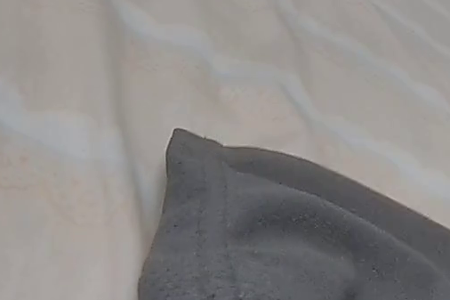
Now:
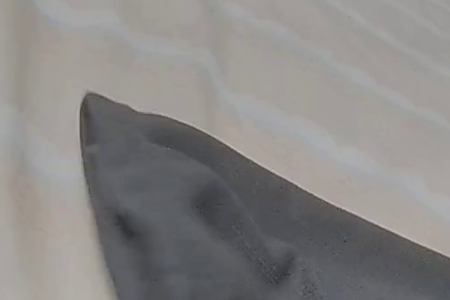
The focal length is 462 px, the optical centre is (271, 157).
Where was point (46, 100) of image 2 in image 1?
[142, 123]
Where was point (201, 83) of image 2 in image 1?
[294, 103]
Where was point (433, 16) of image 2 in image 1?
out of view
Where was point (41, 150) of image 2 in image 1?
[147, 175]
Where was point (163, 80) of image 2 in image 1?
[258, 100]
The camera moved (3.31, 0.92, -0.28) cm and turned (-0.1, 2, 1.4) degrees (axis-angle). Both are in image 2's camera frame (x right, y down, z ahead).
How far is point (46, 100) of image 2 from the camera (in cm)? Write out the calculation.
In image 1: (142, 123)
Lens distortion: too large to triangulate
Depth by eye ≈ 15.6 cm
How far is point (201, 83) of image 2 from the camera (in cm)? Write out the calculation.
In image 1: (294, 103)
Lens distortion: small
Without the rotation = (294, 103) rotated by (0.1, -2, -1.4) degrees = (277, 102)
Shift in x = 277 - 201 = 76 px
Pixels from centre = 277 - 271 = 6 px
Depth = (focal length · move right - pixels from centre · move ahead) / shift = (462 · 3.31 - 6 · (-0.28)) / 76 = (1529.22 - (-1.68)) / 76 = 1530.9 / 76 = 20.1 cm
